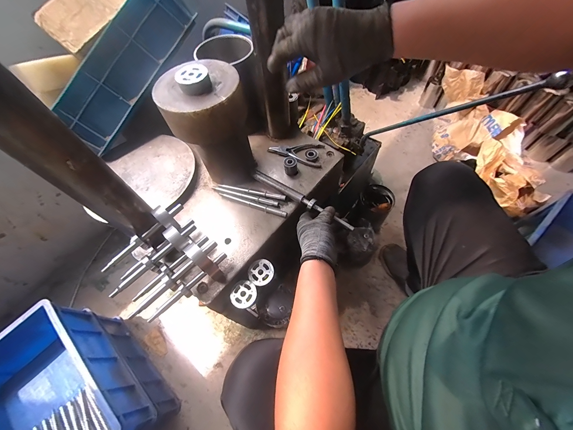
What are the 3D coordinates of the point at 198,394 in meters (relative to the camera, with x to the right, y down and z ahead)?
(-0.267, 0.546, 0.742)

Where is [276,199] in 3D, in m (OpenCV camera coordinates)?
(-0.023, -0.034, 0.537)

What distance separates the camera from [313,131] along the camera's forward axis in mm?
754

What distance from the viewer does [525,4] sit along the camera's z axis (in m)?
0.259

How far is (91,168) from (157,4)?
46.8 cm

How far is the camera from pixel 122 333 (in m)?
0.803

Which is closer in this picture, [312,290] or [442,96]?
[312,290]

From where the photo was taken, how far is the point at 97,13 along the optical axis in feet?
1.722

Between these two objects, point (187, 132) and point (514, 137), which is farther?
point (514, 137)

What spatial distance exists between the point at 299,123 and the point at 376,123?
2.191ft

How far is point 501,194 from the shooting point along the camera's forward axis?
0.813 meters

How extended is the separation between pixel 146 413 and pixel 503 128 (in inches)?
55.19

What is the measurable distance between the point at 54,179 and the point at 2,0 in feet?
2.015

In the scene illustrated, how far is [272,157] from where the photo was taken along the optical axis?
2.006 feet

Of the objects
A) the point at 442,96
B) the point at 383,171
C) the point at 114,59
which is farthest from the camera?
the point at 442,96

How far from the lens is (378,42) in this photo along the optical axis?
0.296 metres

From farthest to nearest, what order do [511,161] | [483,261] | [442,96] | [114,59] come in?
[442,96]
[511,161]
[114,59]
[483,261]

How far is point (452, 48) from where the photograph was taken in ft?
0.997

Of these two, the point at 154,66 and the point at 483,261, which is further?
the point at 154,66

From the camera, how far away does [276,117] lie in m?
0.597

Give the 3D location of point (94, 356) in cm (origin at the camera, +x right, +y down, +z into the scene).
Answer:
(-48.6, 35.7, 61.5)

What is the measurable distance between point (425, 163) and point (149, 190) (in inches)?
44.66

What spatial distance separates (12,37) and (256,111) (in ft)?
1.930
